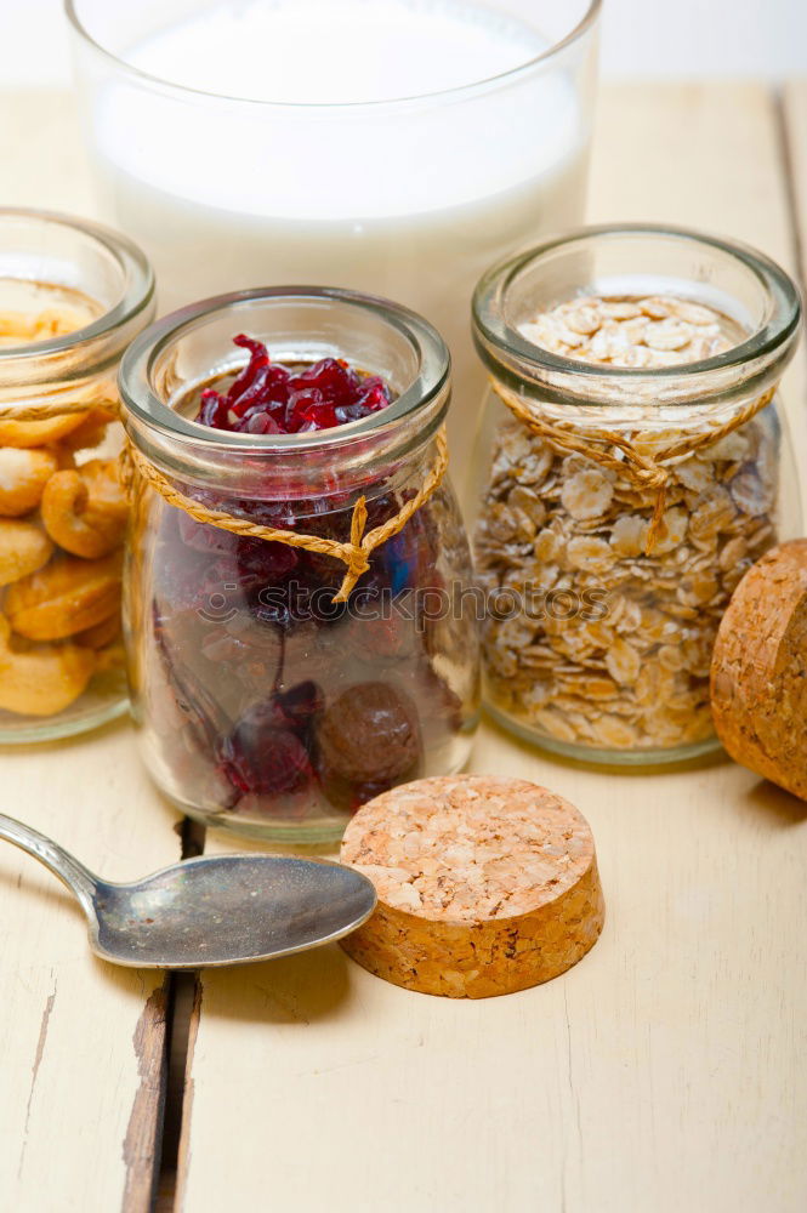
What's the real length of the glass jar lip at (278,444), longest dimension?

5.5 cm

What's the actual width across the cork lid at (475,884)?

4.2 cm

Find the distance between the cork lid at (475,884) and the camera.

36.9 cm

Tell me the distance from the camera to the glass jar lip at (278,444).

36.3 cm

